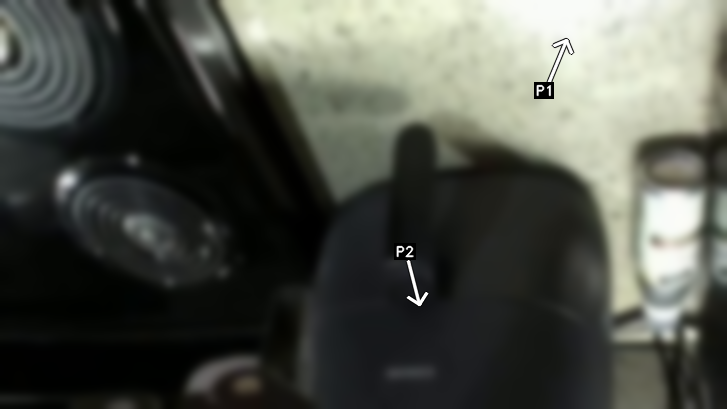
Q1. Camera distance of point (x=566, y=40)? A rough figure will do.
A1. 21 inches

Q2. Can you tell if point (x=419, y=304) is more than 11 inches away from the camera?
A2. Yep

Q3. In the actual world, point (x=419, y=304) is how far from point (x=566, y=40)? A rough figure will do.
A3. 9 inches

